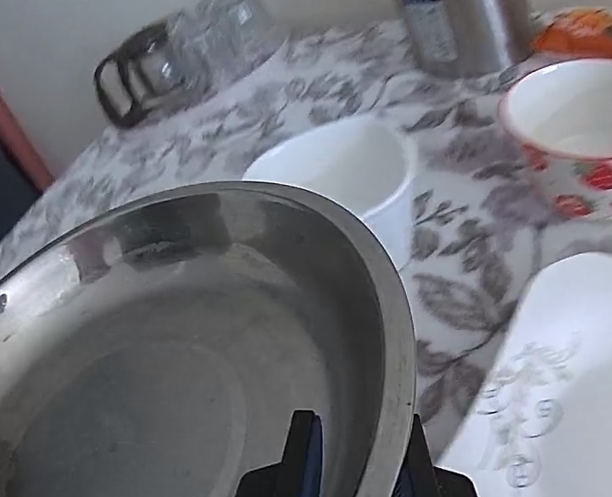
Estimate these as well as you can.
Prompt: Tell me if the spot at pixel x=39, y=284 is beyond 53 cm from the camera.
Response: No

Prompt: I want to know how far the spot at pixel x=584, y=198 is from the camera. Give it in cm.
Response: I'd say 26.2 cm.

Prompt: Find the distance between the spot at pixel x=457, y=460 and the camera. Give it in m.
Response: It's about 0.194 m away.

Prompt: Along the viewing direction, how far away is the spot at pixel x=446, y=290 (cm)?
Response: Roughly 29.0 cm.

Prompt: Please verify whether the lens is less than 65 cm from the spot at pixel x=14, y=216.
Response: No

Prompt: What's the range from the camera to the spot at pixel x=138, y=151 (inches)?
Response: Somewhere near 24.8 in.

